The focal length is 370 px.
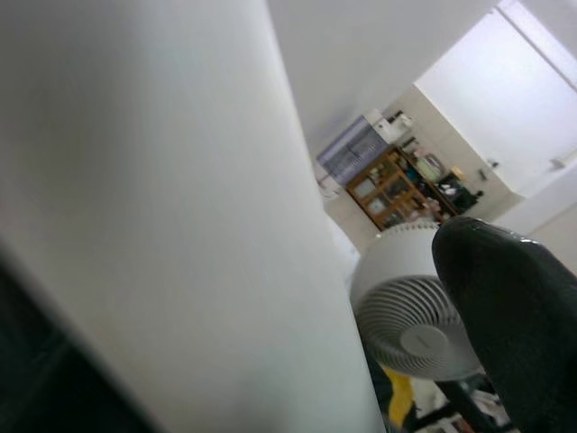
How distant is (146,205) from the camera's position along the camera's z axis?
0.057 metres

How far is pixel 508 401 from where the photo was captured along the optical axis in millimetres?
69

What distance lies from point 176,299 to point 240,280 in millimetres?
11

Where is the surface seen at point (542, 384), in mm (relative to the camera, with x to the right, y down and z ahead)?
(42, 28, 60)

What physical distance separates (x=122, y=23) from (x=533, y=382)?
3.47 inches

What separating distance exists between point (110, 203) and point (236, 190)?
0.065 feet

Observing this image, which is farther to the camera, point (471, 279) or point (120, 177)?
point (471, 279)

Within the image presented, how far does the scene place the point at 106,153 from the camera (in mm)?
55

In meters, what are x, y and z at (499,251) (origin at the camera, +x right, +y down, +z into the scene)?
(0.041, 0.007, 0.072)

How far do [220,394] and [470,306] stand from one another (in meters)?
0.057

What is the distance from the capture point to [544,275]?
63 mm

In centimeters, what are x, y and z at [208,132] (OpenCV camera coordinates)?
(-1.4, -1.4, 6.0)

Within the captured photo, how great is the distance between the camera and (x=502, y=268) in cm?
7.1

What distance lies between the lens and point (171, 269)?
2.33 inches

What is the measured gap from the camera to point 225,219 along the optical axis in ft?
0.201

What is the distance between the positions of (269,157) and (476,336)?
5.9 centimetres

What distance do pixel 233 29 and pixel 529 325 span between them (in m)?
0.072

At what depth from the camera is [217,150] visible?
2.43 inches

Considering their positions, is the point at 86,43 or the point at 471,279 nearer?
the point at 86,43

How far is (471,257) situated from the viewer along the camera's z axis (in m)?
0.080

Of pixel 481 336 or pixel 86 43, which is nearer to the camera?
pixel 86 43
